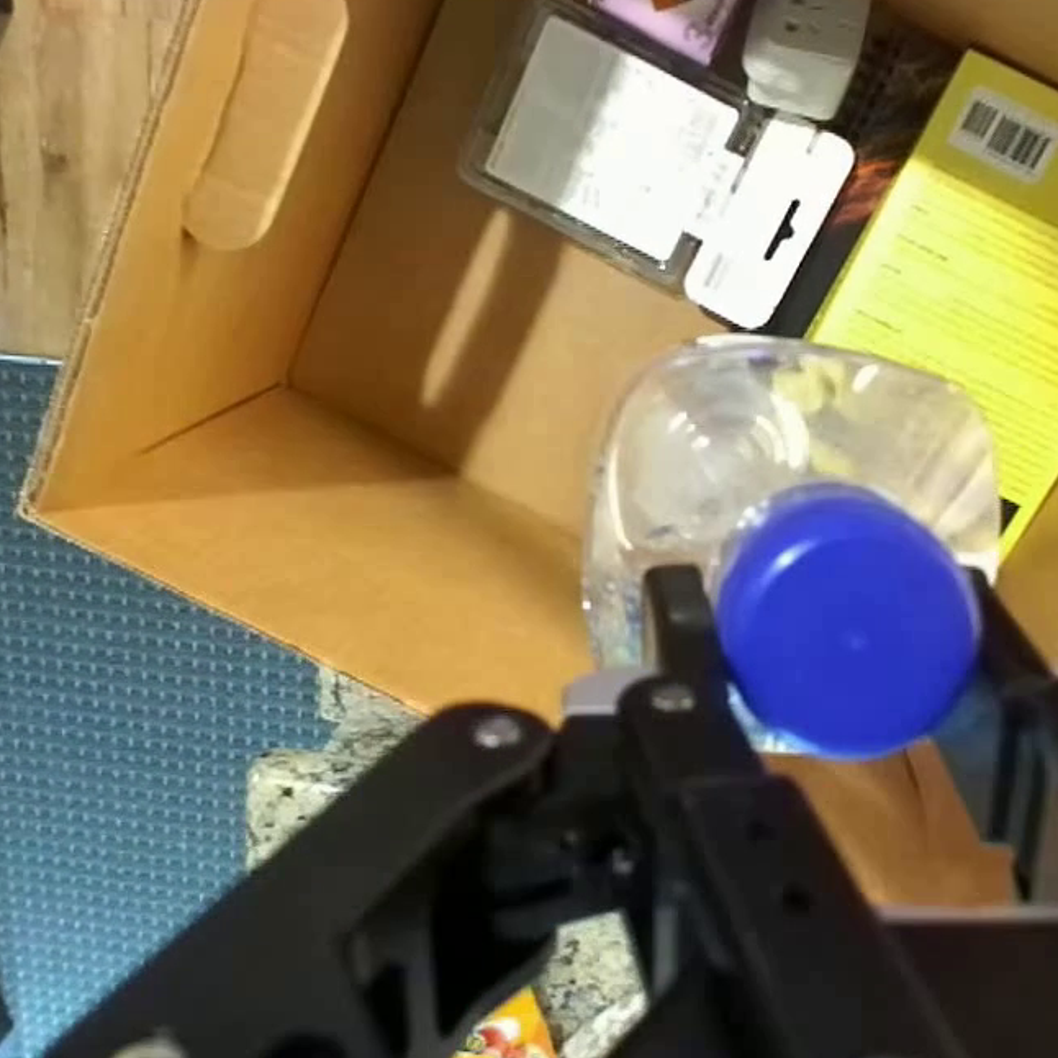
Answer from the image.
With x counting up from the image's left edge, would assigning the yellow book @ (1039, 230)'s x to the blue cap @ (842, 598) by mistake give an x that is too small or too large?
(A) too large (B) too small
Answer:
(A) too large
Taking image rows numbered from the top, is the row of the yellow book minus the row of the blue cap @ (842, 598) positive or negative?
(A) positive (B) negative
Answer:
(B) negative
After exchanging the positions of the yellow book and the blue cap @ (842, 598), would the camera see the blue cap @ (842, 598) as the more distant of the two?
(A) no (B) yes
Answer:
(B) yes
After exchanging the two side halves of this picture, would the left half contain the blue cap @ (842, 598)?
(A) yes (B) no
Answer:
(A) yes
To focus on the blue cap @ (842, 598) instead of the yellow book, should a photographer set the lens nearer or farther?
(A) farther (B) nearer
Answer:
(B) nearer
If the robot collected items in top-down order as shown in the photo, which of the blue cap @ (842, 598) or the yellow book would be collected later?
(A) the blue cap (B) the yellow book
Answer:
(A) the blue cap
